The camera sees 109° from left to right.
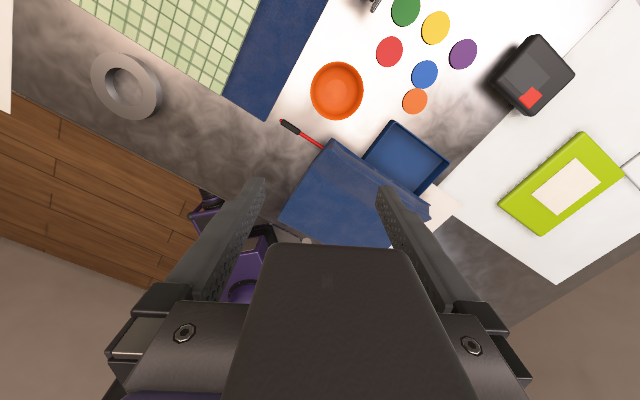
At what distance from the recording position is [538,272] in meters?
0.76

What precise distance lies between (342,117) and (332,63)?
0.339 ft

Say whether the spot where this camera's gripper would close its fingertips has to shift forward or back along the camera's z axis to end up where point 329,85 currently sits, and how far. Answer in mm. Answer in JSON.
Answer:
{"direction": "forward", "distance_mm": 331}

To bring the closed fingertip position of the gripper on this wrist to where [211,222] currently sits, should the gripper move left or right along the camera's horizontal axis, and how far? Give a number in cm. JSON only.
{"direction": "left", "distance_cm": 5.2}

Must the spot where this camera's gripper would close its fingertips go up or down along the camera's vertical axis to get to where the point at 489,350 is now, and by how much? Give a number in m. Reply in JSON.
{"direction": "down", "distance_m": 0.042}

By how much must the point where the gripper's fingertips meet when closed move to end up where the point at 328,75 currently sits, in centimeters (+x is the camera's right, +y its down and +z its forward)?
(1.7, -25.6, 31.8)

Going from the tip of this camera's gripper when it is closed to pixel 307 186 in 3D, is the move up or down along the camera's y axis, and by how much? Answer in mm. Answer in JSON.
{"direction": "up", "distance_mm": 27}

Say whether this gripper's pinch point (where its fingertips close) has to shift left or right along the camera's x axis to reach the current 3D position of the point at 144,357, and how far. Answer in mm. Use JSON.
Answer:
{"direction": "left", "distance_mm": 37}

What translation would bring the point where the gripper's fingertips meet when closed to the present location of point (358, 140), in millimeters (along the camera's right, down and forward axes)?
(93, -139, 394)

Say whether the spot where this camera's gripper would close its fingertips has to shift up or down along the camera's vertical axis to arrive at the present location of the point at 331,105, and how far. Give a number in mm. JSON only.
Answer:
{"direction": "up", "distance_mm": 205}

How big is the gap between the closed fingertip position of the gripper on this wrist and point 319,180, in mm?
395

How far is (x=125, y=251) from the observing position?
174.6 centimetres

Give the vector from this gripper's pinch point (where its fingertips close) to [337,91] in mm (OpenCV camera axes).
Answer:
(37, -232, 337)

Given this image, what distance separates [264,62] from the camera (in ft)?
1.56

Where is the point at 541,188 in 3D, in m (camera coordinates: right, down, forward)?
(0.575, -0.030, 0.599)

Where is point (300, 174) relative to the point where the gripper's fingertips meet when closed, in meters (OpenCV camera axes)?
(-0.052, -0.061, 0.435)

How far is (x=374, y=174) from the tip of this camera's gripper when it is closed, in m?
0.39

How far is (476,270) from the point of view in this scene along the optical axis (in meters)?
0.76

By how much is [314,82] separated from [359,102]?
101 mm

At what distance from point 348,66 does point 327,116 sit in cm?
10.2
